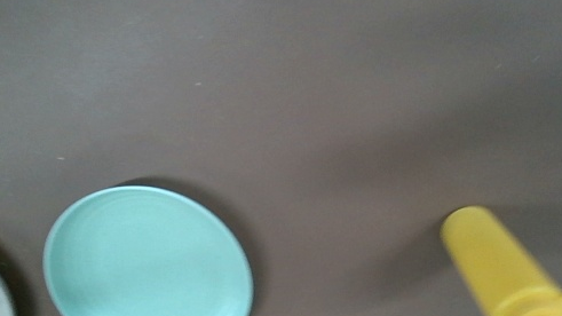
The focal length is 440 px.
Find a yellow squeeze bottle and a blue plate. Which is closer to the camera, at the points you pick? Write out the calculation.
Yellow squeeze bottle: pixel (524, 307), depth ~ 26.9 cm
Blue plate: pixel (149, 274), depth ~ 43.9 cm
Compare the depths: 26.9 < 43.9
Closer: yellow squeeze bottle
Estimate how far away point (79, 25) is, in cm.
36.0
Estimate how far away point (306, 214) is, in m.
0.41
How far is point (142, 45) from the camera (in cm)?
36.3
